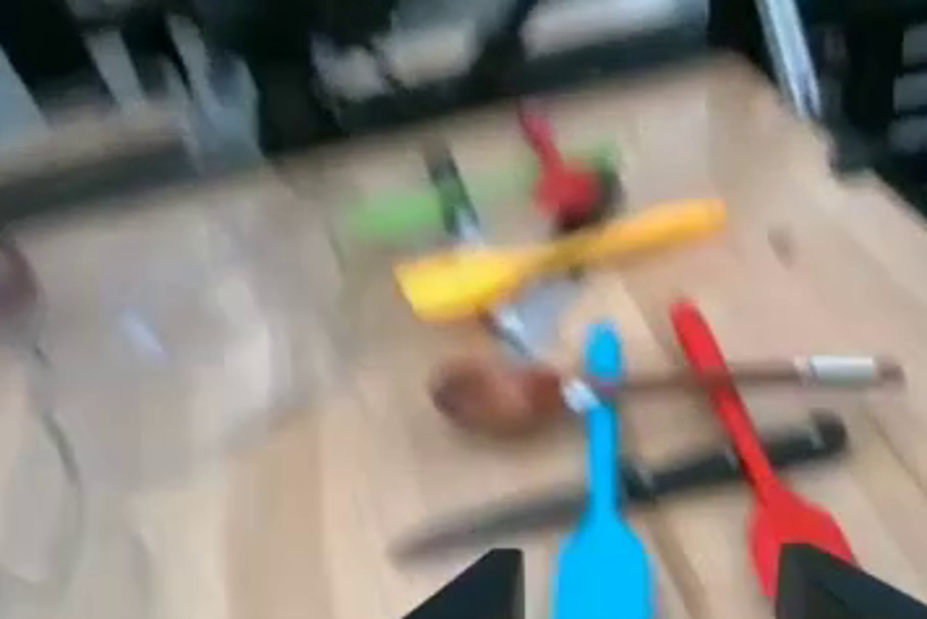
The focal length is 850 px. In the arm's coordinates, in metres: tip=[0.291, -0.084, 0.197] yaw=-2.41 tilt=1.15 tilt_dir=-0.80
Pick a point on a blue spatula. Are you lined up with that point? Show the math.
Blue spatula: at (599, 536)
Spot straight below the gripper: below the image
Error right in the image ≈ -0.012 m
Error up in the image ≈ 0.156 m
Image right, in the arm's axes = (cos(yaw), sin(yaw)) = (cos(-2.41), sin(-2.41)) = (-0.744, -0.668)
Image up, in the arm's axes = (-sin(yaw), cos(yaw)) = (0.668, -0.744)
Move = error right × image right + error up × image up = -0.012 × (-0.744, -0.668) + 0.156 × (0.668, -0.744) = (0.113, -0.108) m
Target = tip + move = (0.291, -0.084) + (0.113, -0.108) = (0.404, -0.192) m
Distance to move = √(0.113² + (-0.108)²) = 0.156 m
Lined up (within 0.02 m)? 0.156 ≥ 0.02, so no
